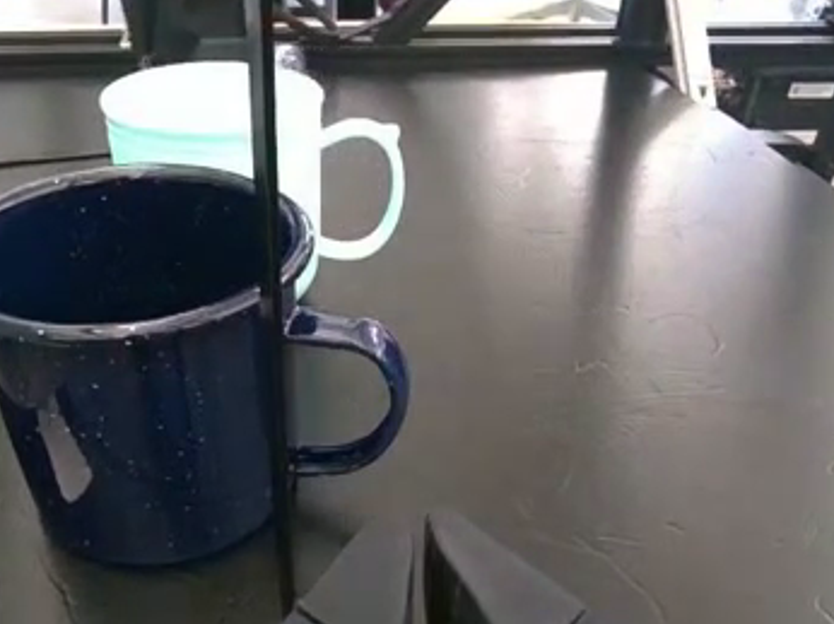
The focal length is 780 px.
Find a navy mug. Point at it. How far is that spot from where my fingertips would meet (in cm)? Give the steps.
Where the fingertips would meet: pixel (418, 552), depth ≈ 11.0 cm
Navy mug: pixel (148, 357), depth ≈ 18.7 cm
Forward = object depth - fingertip depth = 18.7 - 11.0 = 7.7 cm
Right of the fingertips ≈ -5.7 cm
Down from the fingertips ≈ -3.3 cm
Straight-line distance = √(forward² + right² + down²) = √(7.7² + (-5.7)² + (-3.3)²) = 10.1 cm
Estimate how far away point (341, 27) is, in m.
0.678
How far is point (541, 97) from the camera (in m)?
0.599
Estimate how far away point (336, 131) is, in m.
0.315
